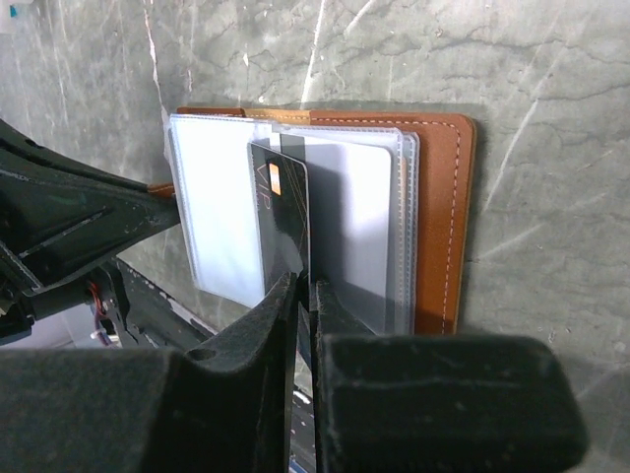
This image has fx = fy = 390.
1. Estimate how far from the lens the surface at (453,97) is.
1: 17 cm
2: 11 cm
2
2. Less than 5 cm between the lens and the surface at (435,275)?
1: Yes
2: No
2
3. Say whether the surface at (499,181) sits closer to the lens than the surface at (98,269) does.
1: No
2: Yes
2
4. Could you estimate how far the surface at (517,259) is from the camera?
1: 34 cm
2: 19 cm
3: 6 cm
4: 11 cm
4
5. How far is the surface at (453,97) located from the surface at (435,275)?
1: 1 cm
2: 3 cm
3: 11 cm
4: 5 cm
4
